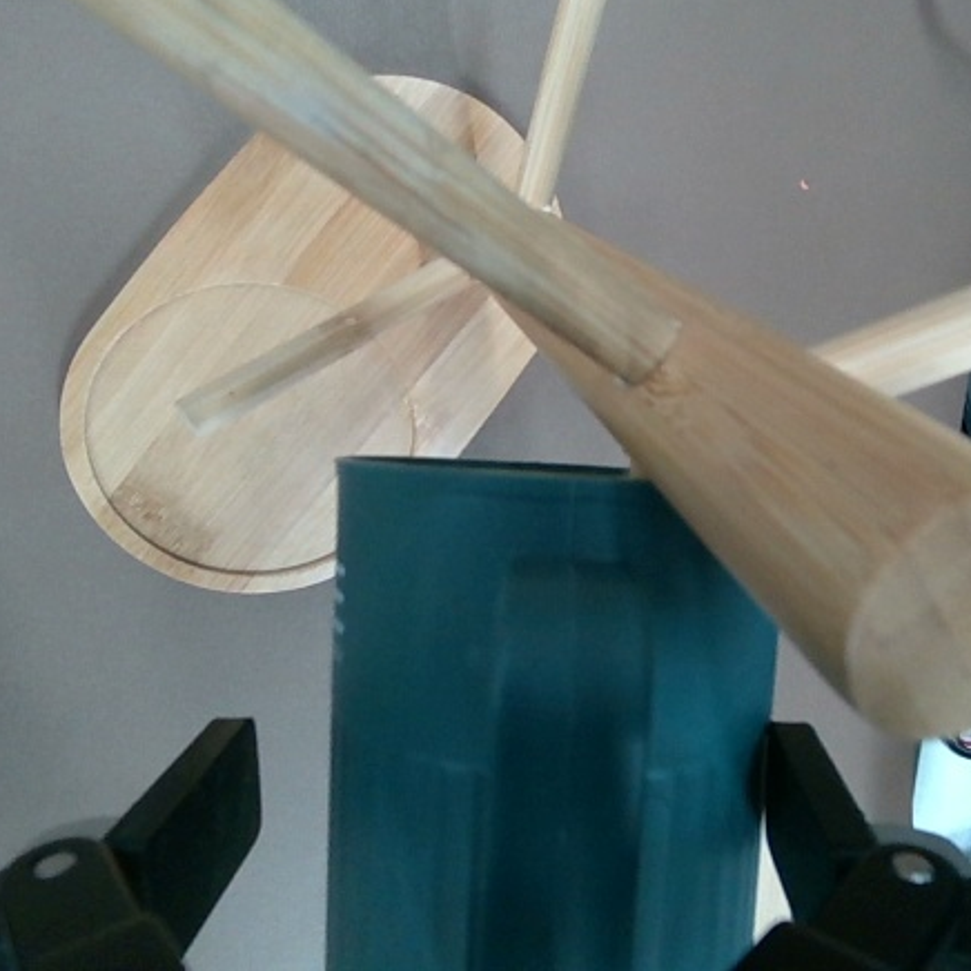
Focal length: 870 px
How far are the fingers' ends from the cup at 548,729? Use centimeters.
5.9 cm
